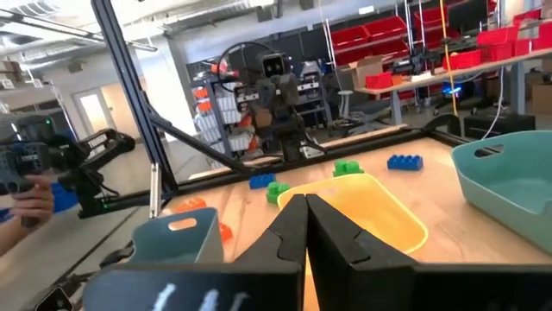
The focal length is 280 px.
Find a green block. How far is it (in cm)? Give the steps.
Pixel: (346, 168)
Edge pixels: (335, 168), (359, 165)
Size in pixels = √((359 − 335)² + (168 − 165)²) = 24 px
Physical size ≈ 5.1 cm
Depth = focal length × physical size ÷ size in pixels = 280 × 5.1 ÷ 24 = 59.5 cm
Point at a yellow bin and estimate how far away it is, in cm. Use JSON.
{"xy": [354, 193], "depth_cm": 42.4}
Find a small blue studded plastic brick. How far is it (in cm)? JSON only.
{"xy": [399, 162], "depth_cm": 58.1}
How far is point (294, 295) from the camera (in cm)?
3.5
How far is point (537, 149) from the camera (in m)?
0.41
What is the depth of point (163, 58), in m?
4.67
